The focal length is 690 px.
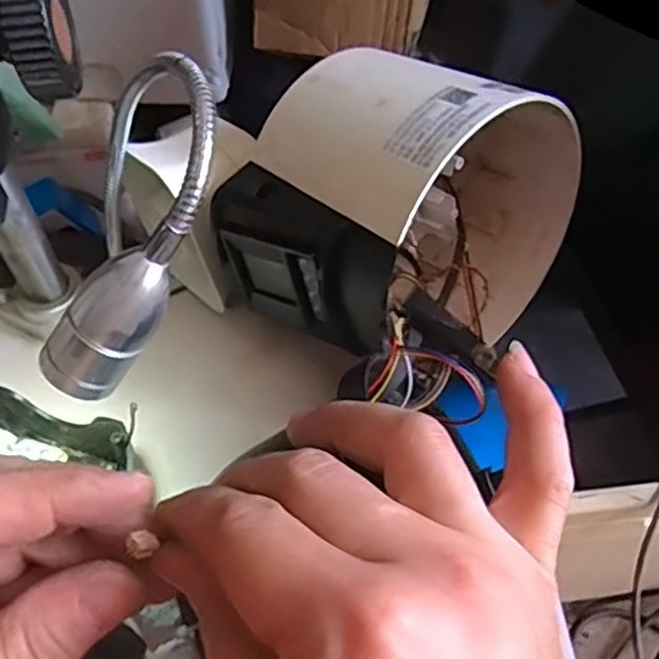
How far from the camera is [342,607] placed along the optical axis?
0.137 m

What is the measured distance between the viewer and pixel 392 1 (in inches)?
29.65

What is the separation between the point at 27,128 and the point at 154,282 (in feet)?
2.055

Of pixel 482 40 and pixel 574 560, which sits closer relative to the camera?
pixel 574 560

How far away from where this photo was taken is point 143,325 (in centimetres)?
24.1

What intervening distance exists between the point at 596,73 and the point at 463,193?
0.713 m

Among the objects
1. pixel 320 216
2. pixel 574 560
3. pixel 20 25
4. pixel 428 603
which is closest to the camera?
pixel 428 603

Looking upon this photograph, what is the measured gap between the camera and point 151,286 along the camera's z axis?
23.7cm

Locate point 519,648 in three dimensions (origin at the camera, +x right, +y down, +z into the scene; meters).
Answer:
(0.041, 0.070, 0.151)

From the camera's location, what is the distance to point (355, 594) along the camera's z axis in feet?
0.452

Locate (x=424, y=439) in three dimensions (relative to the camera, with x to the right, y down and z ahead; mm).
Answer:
(25, 29, 179)

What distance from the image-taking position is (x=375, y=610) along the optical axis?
0.442ft

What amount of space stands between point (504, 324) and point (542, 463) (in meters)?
0.203

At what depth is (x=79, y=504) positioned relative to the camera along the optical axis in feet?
0.560

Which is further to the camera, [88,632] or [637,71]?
[637,71]

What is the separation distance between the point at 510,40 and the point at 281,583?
0.861m

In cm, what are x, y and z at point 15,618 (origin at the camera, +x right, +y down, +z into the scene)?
(-7.8, 7.2, 17.2)

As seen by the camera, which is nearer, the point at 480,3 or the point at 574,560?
the point at 574,560

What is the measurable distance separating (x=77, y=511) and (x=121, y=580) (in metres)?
0.024

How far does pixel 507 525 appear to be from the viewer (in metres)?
0.182

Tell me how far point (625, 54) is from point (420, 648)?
1013 mm

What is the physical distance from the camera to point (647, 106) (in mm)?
956

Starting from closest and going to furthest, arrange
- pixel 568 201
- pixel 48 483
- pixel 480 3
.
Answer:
1. pixel 48 483
2. pixel 568 201
3. pixel 480 3
